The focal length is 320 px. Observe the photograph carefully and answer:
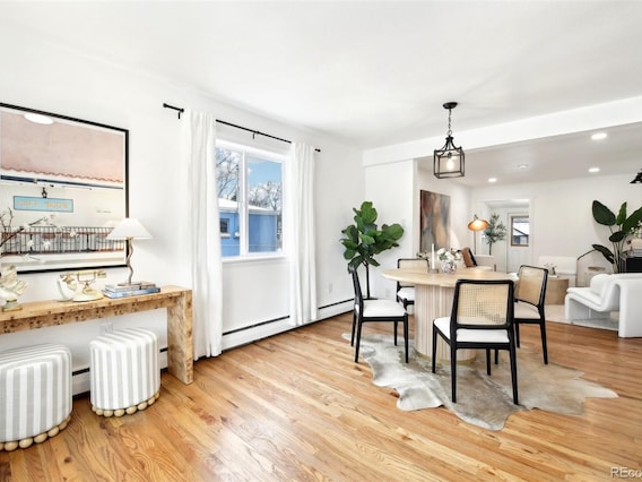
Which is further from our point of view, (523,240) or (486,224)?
(523,240)

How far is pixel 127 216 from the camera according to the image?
2.76m

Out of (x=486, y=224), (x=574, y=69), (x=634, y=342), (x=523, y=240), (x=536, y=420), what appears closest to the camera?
(x=536, y=420)

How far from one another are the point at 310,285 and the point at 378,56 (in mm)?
2841

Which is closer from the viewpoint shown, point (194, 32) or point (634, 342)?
point (194, 32)

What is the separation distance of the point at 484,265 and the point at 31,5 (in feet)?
27.3

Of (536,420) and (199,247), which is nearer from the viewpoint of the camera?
(536,420)

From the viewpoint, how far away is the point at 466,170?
21.6 ft

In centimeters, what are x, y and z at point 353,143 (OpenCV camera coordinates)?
(50, -153, 506)

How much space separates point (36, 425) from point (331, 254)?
3.66 m

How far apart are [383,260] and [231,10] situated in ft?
13.6

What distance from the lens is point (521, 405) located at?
2333 mm

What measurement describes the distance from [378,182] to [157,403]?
14.1ft

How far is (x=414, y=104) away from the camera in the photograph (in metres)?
3.50

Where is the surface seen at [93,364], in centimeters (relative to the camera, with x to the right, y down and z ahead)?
(-156, 85, 224)

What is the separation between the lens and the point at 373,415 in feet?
7.31

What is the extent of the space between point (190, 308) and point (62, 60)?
83.8 inches

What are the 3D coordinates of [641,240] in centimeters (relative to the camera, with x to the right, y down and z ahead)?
(510, -1, 515)

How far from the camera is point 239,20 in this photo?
7.07ft

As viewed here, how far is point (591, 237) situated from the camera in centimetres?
725

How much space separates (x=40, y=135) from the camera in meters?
2.36

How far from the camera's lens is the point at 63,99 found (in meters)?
2.47

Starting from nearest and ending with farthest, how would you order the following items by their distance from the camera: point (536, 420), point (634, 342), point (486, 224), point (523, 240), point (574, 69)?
point (536, 420)
point (574, 69)
point (634, 342)
point (486, 224)
point (523, 240)
